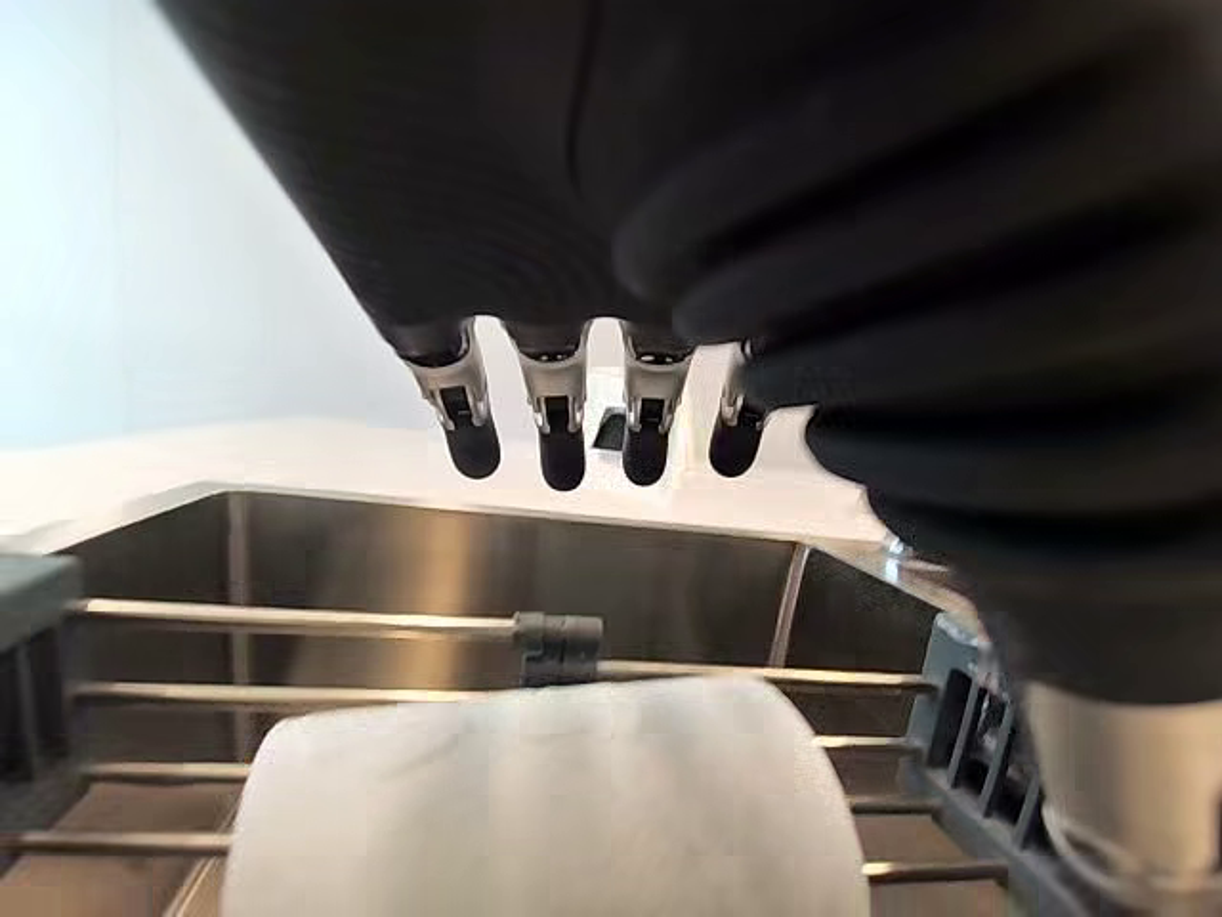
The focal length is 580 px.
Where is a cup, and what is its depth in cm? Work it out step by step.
Location: (556, 801)
Edge pixels: (245, 796), (844, 796)
Size in pixels = 844 - 245 = 599 px
Physical size: about 8.3 cm
Distance from the camera = focal length * physical size / size in pixels = 580 * 8.3 / 599 = 8.0 cm
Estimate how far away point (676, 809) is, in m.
0.079
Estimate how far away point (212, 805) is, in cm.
11.1
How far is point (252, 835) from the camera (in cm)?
7.2
